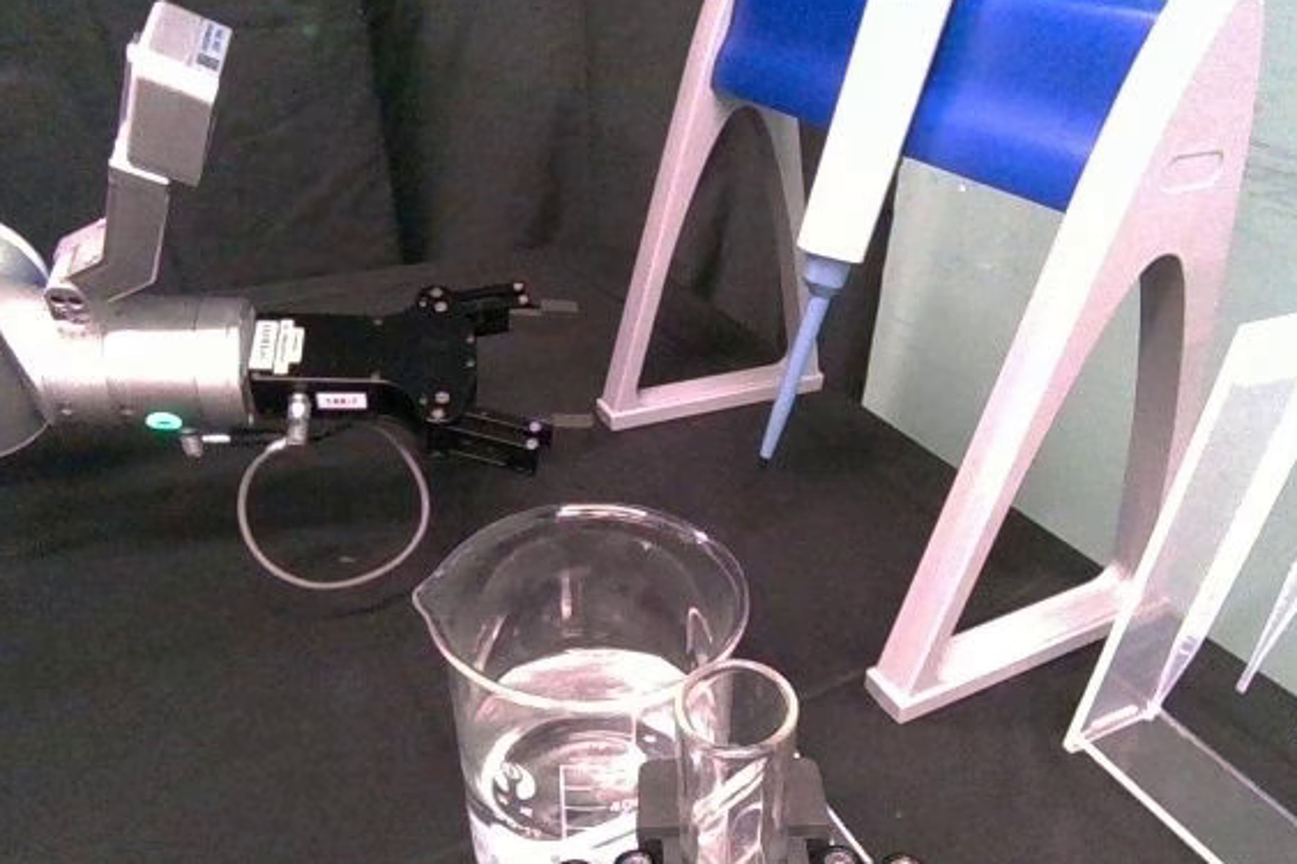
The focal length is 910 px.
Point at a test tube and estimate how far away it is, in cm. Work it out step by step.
Pixel: (731, 786)
Edge pixels: (683, 815), (782, 815)
Size in pixels = 782 − 683 = 99 px
Physical size ≈ 1.5 cm
Distance = focal length × physical size / size in pixels = 910 × 1.5 / 99 = 13.8 cm
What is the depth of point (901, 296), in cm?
95.1
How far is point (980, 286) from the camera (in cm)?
85.3
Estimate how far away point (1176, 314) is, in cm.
33.5
